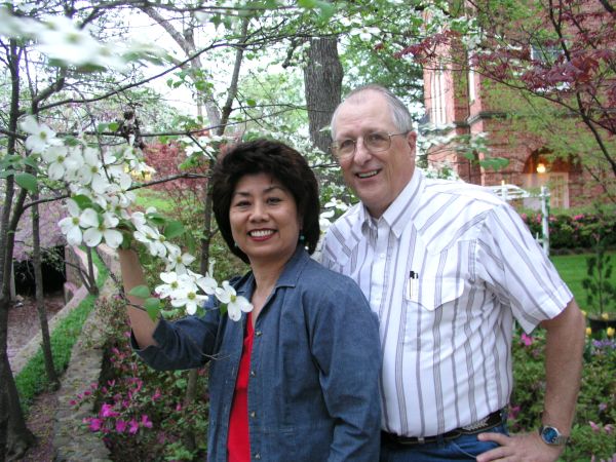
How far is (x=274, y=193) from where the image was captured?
5.77 ft

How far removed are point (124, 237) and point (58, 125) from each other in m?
2.88

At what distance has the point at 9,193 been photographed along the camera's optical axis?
2725 mm

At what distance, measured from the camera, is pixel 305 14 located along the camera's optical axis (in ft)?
7.93

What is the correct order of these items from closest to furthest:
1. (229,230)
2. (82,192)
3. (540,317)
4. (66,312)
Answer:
(82,192) < (540,317) < (229,230) < (66,312)

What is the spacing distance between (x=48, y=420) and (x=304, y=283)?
3791 mm

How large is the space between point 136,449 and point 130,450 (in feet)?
0.10

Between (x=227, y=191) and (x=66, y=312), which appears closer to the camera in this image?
(x=227, y=191)

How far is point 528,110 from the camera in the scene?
23.7 ft

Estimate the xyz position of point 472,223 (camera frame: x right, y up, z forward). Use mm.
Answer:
(489, 23, 1652)

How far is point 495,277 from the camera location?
5.30 feet

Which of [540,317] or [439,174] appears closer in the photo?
[540,317]

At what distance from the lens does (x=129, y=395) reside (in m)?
3.54

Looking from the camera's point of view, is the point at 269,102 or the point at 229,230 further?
the point at 269,102

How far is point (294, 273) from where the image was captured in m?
1.73

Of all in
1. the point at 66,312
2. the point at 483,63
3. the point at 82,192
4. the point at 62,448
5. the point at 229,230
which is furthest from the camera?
the point at 66,312

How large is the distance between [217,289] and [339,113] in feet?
2.54

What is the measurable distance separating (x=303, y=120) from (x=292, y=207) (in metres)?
6.36

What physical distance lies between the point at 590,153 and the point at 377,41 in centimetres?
320

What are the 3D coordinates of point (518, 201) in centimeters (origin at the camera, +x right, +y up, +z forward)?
(502, 70, 1326)

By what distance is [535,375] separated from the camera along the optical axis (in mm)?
4105

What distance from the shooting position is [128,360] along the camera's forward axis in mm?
4445

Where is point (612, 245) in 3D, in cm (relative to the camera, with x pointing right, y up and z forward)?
(753, -37, 1377)
